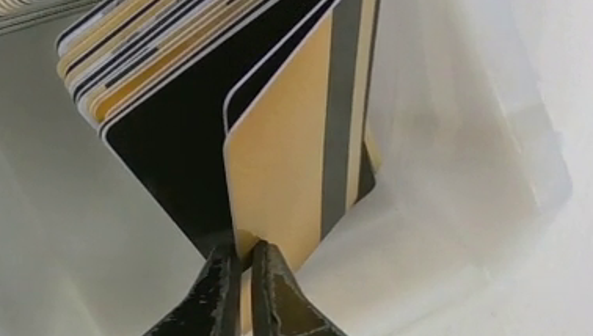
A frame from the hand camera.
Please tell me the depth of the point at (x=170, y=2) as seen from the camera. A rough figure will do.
Approximately 13 centimetres.
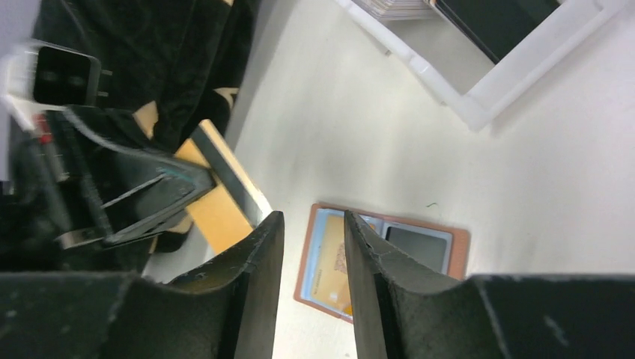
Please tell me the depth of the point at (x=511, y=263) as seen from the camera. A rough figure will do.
Approximately 24 centimetres.
